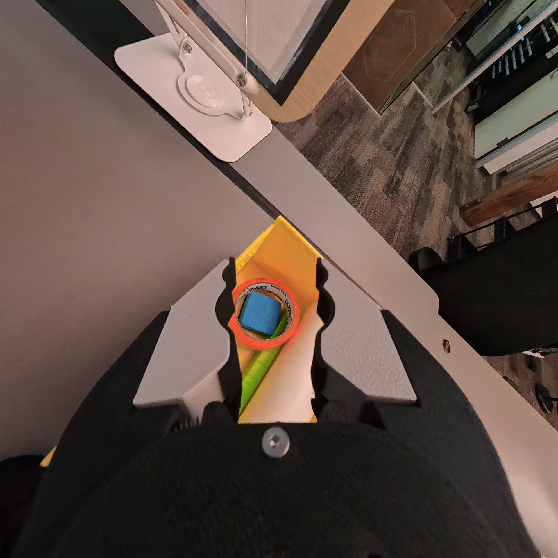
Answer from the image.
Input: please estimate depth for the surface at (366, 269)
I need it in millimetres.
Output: 485
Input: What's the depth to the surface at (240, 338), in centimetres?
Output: 28.7
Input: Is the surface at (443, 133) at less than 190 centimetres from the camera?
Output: no
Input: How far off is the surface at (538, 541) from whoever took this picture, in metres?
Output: 0.552
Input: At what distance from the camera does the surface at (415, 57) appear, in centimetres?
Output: 183.3
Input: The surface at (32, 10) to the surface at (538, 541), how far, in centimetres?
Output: 137.6
